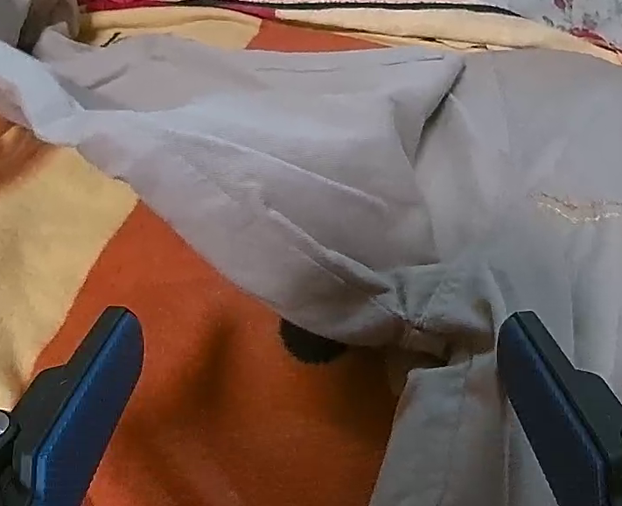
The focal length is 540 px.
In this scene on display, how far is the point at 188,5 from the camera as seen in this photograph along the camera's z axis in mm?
289

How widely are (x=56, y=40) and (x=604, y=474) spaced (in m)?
0.277

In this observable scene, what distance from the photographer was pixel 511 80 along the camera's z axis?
0.768 ft

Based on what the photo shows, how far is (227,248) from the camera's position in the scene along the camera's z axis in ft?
0.463

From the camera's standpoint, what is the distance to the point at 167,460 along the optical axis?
14.4 cm

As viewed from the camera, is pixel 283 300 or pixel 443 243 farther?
pixel 443 243

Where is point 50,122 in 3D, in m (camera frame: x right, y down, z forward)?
(-0.076, -0.036, 0.140)

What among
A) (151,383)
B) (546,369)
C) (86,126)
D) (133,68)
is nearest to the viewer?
(546,369)

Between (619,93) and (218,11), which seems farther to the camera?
(218,11)

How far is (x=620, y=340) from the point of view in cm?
14.9

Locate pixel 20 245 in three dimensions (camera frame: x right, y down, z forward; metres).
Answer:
(-0.108, 0.000, 0.182)

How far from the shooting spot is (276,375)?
0.530 feet

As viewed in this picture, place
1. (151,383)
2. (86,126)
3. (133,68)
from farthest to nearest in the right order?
1. (133,68)
2. (151,383)
3. (86,126)

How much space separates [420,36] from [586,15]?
0.118 meters

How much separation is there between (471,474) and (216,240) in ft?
0.283

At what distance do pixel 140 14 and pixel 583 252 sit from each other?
26.8cm

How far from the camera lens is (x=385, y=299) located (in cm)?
14.5

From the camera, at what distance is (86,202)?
0.198 metres

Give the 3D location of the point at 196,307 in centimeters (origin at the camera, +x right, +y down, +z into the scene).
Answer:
(-3.8, 1.8, 17.6)

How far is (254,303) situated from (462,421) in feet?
0.270

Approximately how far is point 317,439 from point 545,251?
0.303 feet

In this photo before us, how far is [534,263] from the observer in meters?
0.160
